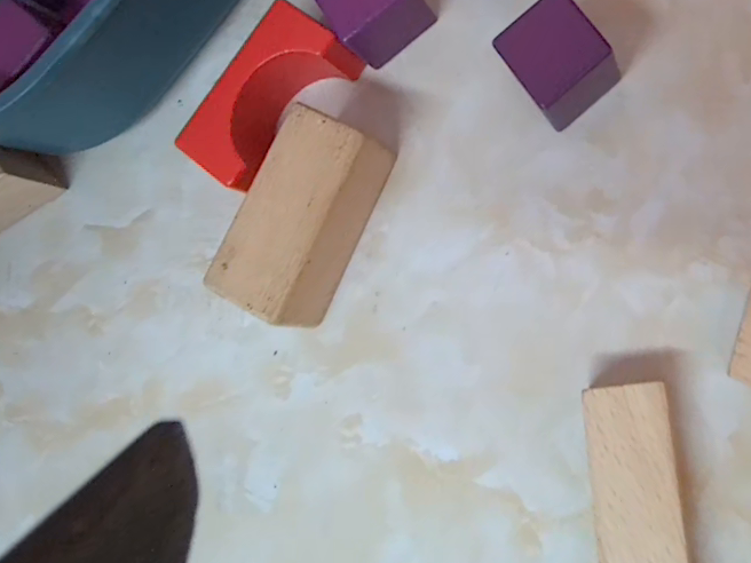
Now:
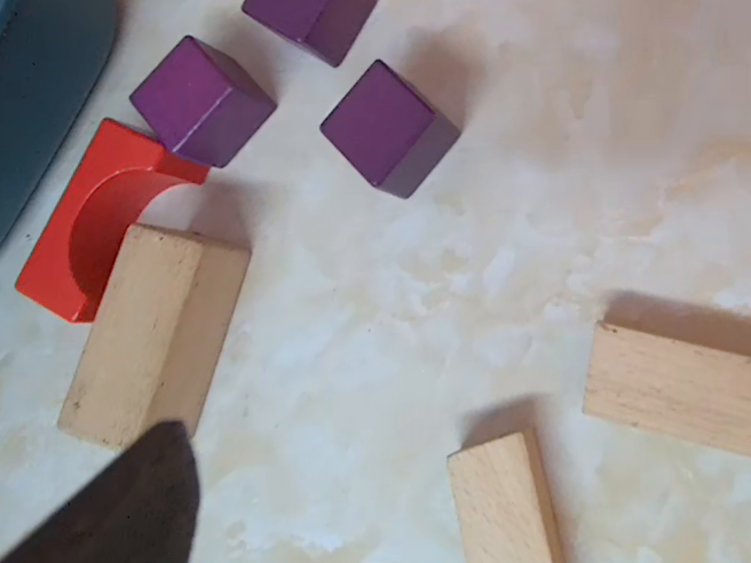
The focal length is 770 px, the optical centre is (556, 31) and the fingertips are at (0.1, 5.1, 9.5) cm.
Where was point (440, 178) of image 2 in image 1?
[595, 118]
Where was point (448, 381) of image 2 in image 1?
[583, 318]
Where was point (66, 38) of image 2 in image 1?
out of view
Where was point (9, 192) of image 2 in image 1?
[171, 55]
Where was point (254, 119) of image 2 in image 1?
[415, 28]
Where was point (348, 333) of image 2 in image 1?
[485, 252]
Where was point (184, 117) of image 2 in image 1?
[357, 9]
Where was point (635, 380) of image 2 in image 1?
out of view
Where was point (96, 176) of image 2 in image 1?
[264, 52]
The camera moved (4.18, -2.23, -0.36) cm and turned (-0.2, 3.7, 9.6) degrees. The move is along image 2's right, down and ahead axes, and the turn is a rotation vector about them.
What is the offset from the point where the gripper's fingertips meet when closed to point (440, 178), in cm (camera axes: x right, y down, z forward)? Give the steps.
In image 1: (595, 118)
Lens distortion: small
With the camera's turn undone = (595, 118) rotated by (0.2, -3.7, -9.6) degrees = (559, 112)
Parallax in x = 559 - 440 = 119 px
Pixels from centre = 559 - 556 = 3 px
Depth = (focal length * move right - pixels from centre * move ahead) / parallax = (770 * 4.18 - 3 * (-0.36)) / 119 = (3218.6 - (-1.08)) / 119 = 3219.68 / 119 = 27.1 cm
Right of the camera: about -4.1 cm
Down from the camera: about 4.8 cm
From the fingertips = (right, down, depth) - fingertips = (-4.1, 4.8, 27.1) - (0.1, 5.1, 9.5) = (-4.2, -0.3, 17.6) cm
Between the fingers? no
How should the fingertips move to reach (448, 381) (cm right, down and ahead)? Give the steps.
In image 1: (583, 318)
Lens distortion: small
With the camera's turn undone = (583, 318) rotated by (0.2, -3.7, -9.6) degrees = (581, 310)
Parallax in x = 581 - 448 = 133 px
Pixels from centre = 581 - 556 = 25 px
Depth = (focal length * move right - pixels from centre * move ahead) / parallax = (770 * 4.18 - 25 * (-0.36)) / 133 = (3218.6 - (-9)) / 133 = 3227.6 / 133 = 24.3 cm
Right of the camera: about -3.4 cm
Down from the camera: about 10.3 cm
From the fingertips = (right, down, depth) - fingertips = (-3.4, 10.3, 24.3) - (0.1, 5.1, 9.5) = (-3.5, 5.2, 14.8) cm
Between the fingers? no
